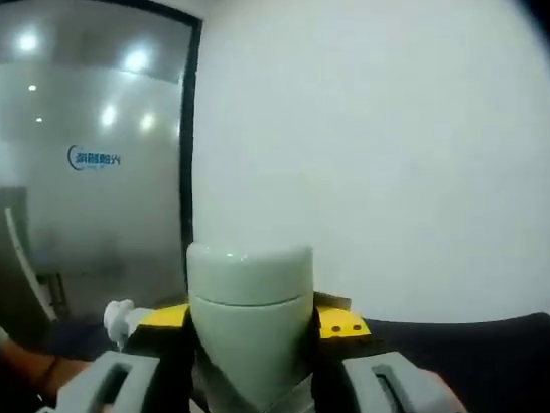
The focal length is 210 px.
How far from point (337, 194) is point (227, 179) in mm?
432

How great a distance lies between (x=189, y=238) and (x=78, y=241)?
51.9cm

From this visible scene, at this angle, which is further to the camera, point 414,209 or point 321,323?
point 414,209

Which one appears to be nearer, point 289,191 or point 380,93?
point 380,93

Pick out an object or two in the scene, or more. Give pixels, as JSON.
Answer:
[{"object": "frosted glass partition", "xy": [65, 149]}]

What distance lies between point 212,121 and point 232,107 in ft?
0.439

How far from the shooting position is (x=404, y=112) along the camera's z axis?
1.342 feet

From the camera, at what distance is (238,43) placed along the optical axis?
74.1cm

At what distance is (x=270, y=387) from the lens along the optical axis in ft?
0.243

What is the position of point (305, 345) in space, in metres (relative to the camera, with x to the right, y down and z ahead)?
(0.016, 0.065, 0.084)

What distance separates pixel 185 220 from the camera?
3.021 feet

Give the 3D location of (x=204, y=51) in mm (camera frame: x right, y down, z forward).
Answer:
(-364, -863, 900)

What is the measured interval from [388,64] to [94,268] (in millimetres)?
1195

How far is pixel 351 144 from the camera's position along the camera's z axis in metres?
0.501

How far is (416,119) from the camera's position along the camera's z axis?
1.288 feet

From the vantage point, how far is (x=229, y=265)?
2.79 inches

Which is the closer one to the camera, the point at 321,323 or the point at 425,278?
the point at 321,323

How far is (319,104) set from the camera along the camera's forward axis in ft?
1.790
